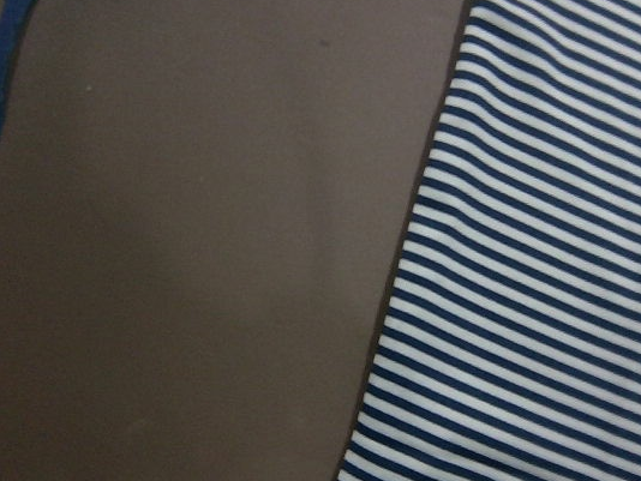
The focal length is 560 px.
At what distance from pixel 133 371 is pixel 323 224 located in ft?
0.25

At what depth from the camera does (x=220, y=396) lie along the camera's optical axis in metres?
0.18

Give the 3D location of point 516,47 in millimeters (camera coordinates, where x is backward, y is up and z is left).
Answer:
(-192, 66, -67)

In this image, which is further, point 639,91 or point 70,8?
point 639,91

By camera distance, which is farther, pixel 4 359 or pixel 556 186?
pixel 556 186

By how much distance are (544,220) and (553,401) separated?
0.197 ft

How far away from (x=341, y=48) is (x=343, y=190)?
0.05m

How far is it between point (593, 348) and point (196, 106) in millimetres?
155

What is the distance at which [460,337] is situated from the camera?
0.602 ft

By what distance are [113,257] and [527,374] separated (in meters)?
0.14

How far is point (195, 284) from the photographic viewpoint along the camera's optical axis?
0.18m

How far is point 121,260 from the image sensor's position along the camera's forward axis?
175 millimetres

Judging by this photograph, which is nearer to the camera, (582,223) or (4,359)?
(4,359)

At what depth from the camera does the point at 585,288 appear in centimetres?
19.1

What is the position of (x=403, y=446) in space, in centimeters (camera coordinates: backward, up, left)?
(-17.9, -6.6, -2.6)

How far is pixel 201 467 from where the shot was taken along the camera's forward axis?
0.576ft

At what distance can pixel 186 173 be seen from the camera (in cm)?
17.8

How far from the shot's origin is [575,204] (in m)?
0.19

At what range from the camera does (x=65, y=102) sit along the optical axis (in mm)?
175

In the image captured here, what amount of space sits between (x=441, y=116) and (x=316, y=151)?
43 mm

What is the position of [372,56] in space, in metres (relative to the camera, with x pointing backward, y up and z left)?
(-0.187, 0.062, -0.017)
